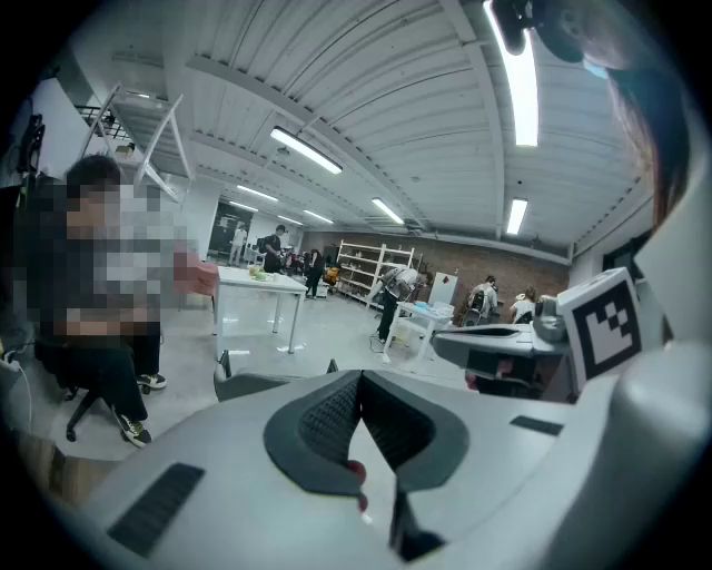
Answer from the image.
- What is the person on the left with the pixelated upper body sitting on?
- They are sitting on a chair with wheels.
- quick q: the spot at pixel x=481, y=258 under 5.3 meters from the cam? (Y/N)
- Y
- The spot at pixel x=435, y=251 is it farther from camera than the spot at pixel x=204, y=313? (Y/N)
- Y
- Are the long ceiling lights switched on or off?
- Switched on
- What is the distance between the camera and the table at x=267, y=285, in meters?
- 1.35 meters
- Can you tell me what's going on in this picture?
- A wide fisheye view past a gripper's jaws shows a bright workshop-like room with white tables, shelving and several people standing, bending or sitting.
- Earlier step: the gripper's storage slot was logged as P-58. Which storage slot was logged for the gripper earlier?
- P-58
